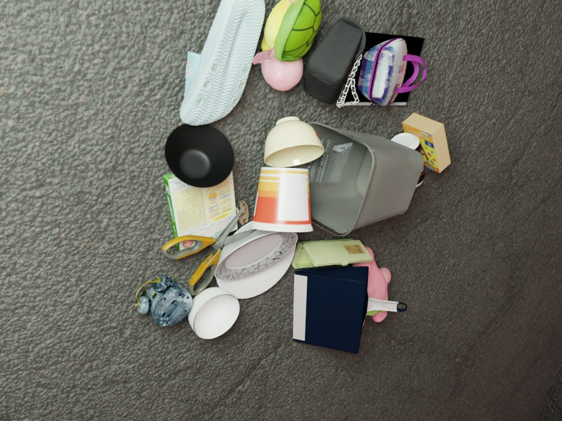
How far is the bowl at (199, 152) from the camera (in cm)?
95.3
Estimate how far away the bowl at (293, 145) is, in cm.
104.6
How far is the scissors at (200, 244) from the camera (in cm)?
106.6
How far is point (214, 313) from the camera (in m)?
1.12
